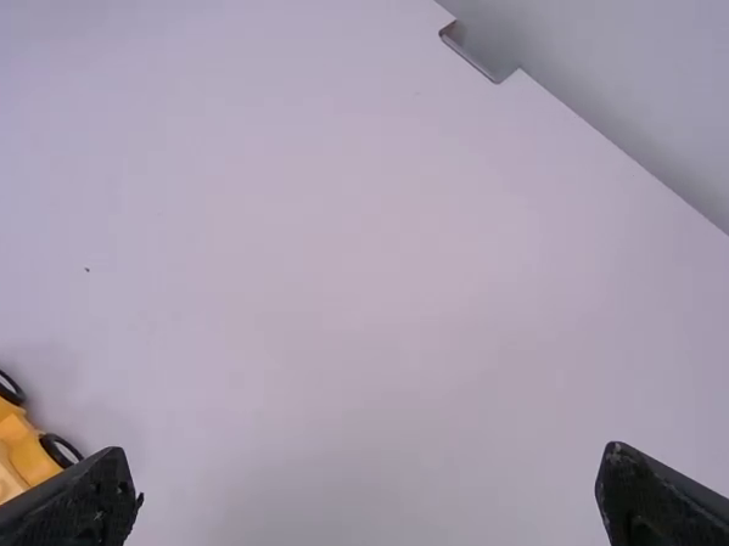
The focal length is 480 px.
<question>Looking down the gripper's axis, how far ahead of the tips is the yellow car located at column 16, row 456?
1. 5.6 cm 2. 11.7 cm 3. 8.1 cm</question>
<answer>3</answer>
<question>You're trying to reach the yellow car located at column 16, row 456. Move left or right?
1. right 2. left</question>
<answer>2</answer>
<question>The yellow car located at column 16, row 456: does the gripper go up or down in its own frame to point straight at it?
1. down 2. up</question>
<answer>1</answer>
